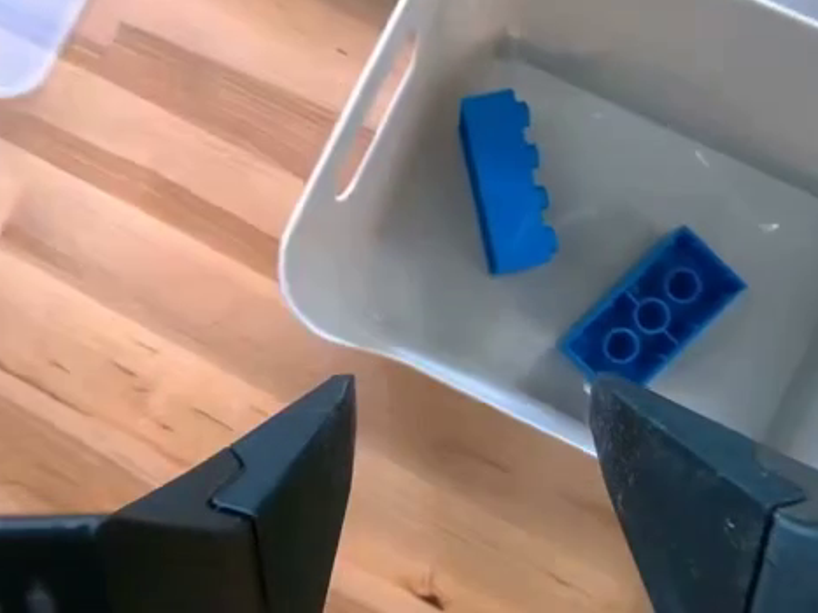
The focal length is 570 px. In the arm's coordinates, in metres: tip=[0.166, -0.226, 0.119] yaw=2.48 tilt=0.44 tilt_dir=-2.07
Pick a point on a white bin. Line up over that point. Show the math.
White bin: at (736, 125)
Spot straight below the gripper: (475, 369)
Offset right in the picture ≈ 0.100 m
Offset up in the picture ≈ 0.094 m
Picture right, in the arm's axes = (cos(yaw), sin(yaw)) = (cos(2.48), sin(2.48)) = (-0.789, 0.614)
Picture up, in the arm's axes = (-sin(yaw), cos(yaw)) = (-0.614, -0.789)
Move = offset right * picture right + offset up * picture up = 0.100 * (-0.789, 0.614) + 0.094 * (-0.614, -0.789) = (-0.137, -0.013) m
Goal = tip + move = (0.166, -0.226) + (-0.137, -0.013) = (0.029, -0.239) m
Distance to move = sqrt((-0.137)^2 + (-0.013)^2) = 0.138 m
Lined up to begin with (within 0.02 m)? 0.138 >= 0.02, so no
